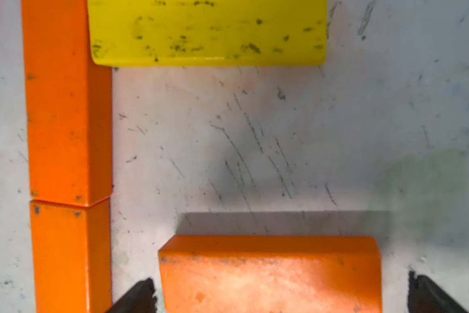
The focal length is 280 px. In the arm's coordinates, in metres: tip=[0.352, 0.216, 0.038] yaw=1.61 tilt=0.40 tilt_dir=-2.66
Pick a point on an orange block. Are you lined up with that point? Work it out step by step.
Orange block: at (248, 279)
Where the gripper would land: (282, 270)
Offset right in the picture ~ -0.013 m
Offset up in the picture ~ -0.004 m
Picture right, in the arm's axes = (cos(yaw), sin(yaw)) = (cos(1.61), sin(1.61)) = (-0.039, 0.999)
Picture up, in the arm's axes = (-sin(yaw), cos(yaw)) = (-0.999, -0.039)
Move = offset right * picture right + offset up * picture up = -0.013 * (-0.039, 0.999) + (-0.004) * (-0.999, -0.039) = (0.005, -0.013) m
New position = tip + move = (0.352, 0.216) + (0.005, -0.013) = (0.357, 0.203) m
Length of the move = sqrt(0.005**2 + (-0.013)**2) = 0.014 m
Lined up (within 0.02 m)? 0.014 < 0.02, so yes
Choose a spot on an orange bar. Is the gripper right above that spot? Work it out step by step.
Orange bar: at (72, 243)
Where the gripper would land: (282, 270)
Offset right in the picture ~ -0.093 m
Offset up in the picture ~ 0.002 m
Picture right, in the arm's axes = (cos(yaw), sin(yaw)) = (cos(1.61), sin(1.61)) = (-0.039, 0.999)
Picture up, in the arm's axes = (-sin(yaw), cos(yaw)) = (-0.999, -0.039)
Move = offset right * picture right + offset up * picture up = -0.093 * (-0.039, 0.999) + 0.002 * (-0.999, -0.039) = (0.002, -0.093) m
New position = tip + move = (0.352, 0.216) + (0.002, -0.093) = (0.354, 0.123) m
Length of the move = sqrt(0.002**2 + (-0.093)**2) = 0.093 m
Lined up (within 0.02 m)? 0.093 >= 0.02, so no
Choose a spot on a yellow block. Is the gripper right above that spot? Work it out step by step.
Yellow block: at (227, 16)
Where the gripper would land: (282, 270)
Offset right in the picture ~ -0.021 m
Offset up in the picture ~ 0.088 m
Picture right, in the arm's axes = (cos(yaw), sin(yaw)) = (cos(1.61), sin(1.61)) = (-0.039, 0.999)
Picture up, in the arm's axes = (-sin(yaw), cos(yaw)) = (-0.999, -0.039)
Move = offset right * picture right + offset up * picture up = -0.021 * (-0.039, 0.999) + 0.088 * (-0.999, -0.039) = (-0.087, -0.024) m
New position = tip + move = (0.352, 0.216) + (-0.087, -0.024) = (0.265, 0.192) m
Length of the move = sqrt((-0.087)**2 + (-0.024)**2) = 0.090 m
Lined up (within 0.02 m)? 0.090 >= 0.02, so no
